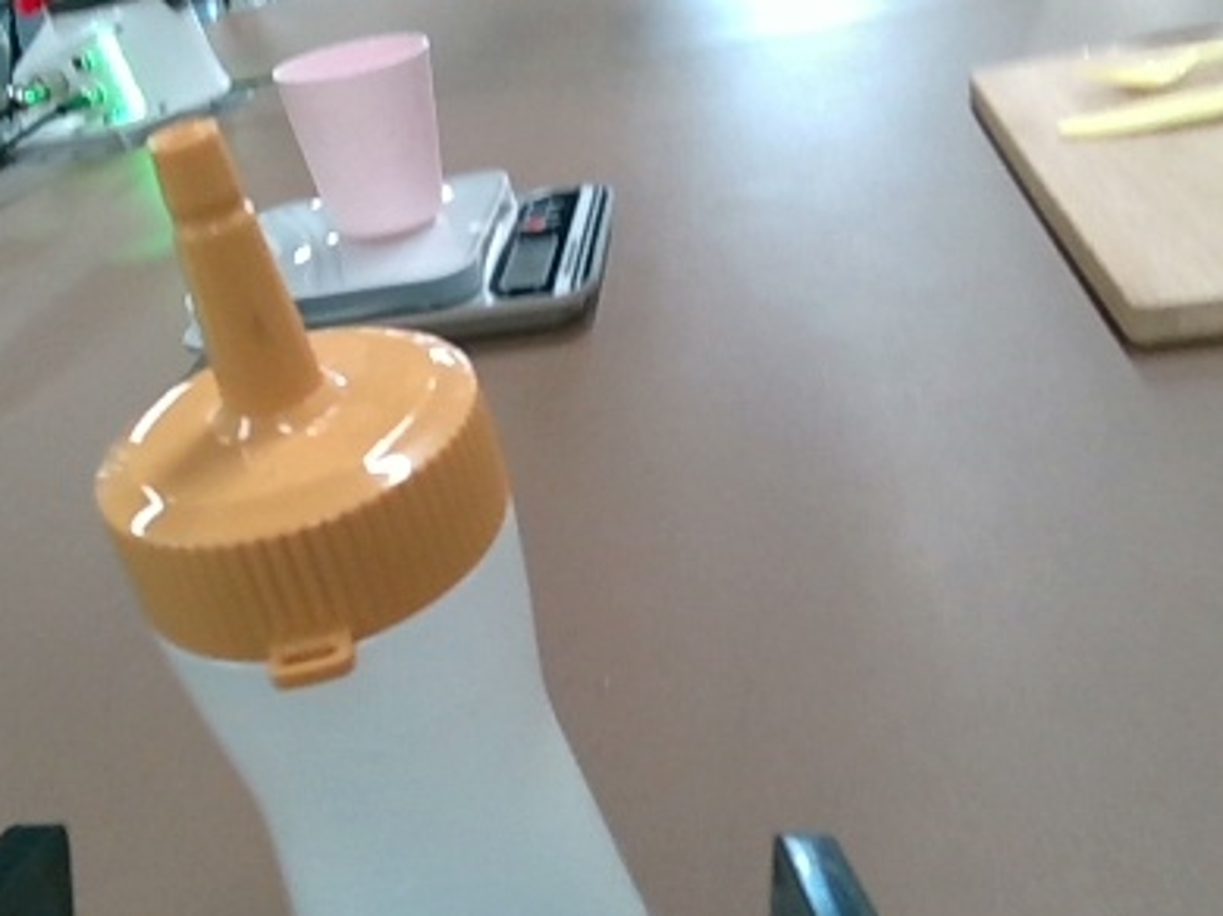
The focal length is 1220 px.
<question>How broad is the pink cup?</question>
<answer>Roughly 62 mm.</answer>
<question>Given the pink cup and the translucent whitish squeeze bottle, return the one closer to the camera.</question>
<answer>The translucent whitish squeeze bottle.</answer>
